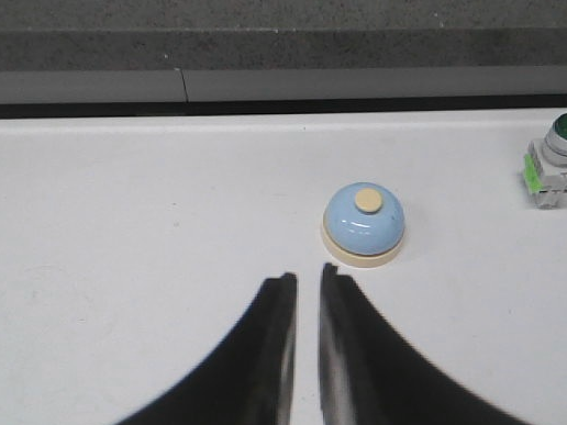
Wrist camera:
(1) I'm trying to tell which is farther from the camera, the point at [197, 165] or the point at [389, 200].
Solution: point at [197, 165]
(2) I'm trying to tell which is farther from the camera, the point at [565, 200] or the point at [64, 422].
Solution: point at [565, 200]
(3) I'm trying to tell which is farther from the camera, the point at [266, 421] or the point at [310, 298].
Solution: point at [310, 298]
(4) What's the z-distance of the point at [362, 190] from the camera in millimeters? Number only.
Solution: 387
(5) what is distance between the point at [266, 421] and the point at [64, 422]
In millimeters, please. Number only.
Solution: 313
